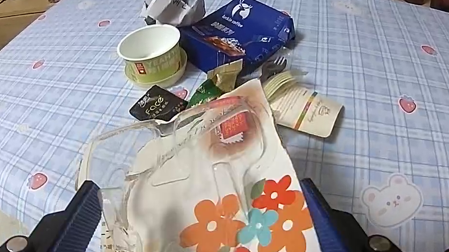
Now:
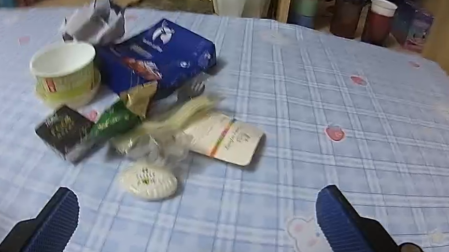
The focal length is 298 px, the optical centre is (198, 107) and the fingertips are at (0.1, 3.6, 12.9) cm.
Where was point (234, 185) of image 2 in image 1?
[316, 156]
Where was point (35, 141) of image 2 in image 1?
[129, 121]
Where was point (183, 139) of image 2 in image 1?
[270, 113]
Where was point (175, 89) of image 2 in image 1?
[259, 65]
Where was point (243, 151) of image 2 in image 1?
[324, 124]
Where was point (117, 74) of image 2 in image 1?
[202, 53]
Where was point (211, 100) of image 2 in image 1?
[293, 75]
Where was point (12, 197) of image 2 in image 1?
[113, 175]
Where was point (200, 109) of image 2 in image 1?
[283, 84]
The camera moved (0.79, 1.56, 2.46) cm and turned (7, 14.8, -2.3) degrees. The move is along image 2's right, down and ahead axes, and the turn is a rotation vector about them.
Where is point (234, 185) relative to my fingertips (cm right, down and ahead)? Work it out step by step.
In image 1: (316, 156)
Lens distortion: small
With the camera's turn undone = (316, 156) rotated by (-7, -14.8, 2.3) degrees = (233, 193)
Parallax in y = 193 - 185 = 8 px, too small to triangulate
Depth by eye ≈ 27.0 cm
Right of the camera ≈ 3.3 cm
Down from the camera ≈ 7.3 cm
Offset = (right, down, depth) - fingertips = (3.3, 7.3, 27.0) - (0.1, 3.6, 12.9) = (3.2, 3.7, 14.1) cm
Between the fingers? no
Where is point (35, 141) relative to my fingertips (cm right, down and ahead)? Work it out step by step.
In image 1: (129, 121)
Lens distortion: too large to triangulate
Depth by eye ≈ 29.8 cm
Right of the camera ≈ -18.5 cm
Down from the camera ≈ 3.8 cm
Offset = (right, down, depth) - fingertips = (-18.5, 3.8, 29.8) - (0.1, 3.6, 12.9) = (-18.6, 0.2, 16.9) cm
Between the fingers? no
